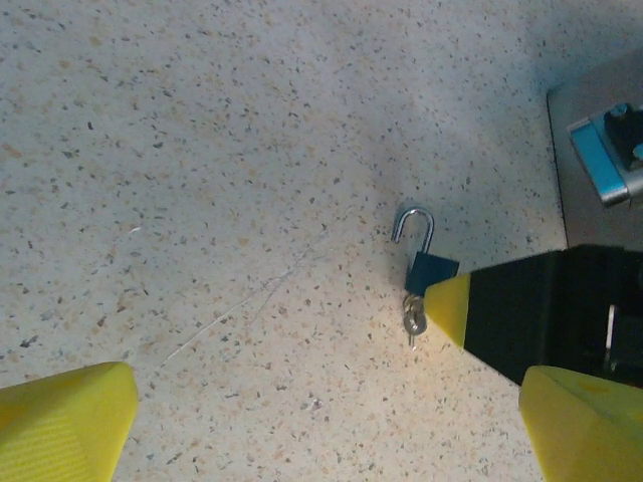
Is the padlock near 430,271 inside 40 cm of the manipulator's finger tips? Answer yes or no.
Yes
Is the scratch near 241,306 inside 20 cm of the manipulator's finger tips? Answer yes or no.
Yes
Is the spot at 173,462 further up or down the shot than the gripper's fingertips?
Down
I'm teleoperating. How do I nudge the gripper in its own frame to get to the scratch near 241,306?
Left by 4.2 cm, down by 4.2 cm, forward by 8.6 cm
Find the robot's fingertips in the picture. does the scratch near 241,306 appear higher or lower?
Higher
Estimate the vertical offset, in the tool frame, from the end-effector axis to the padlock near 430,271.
Down by 4.3 cm
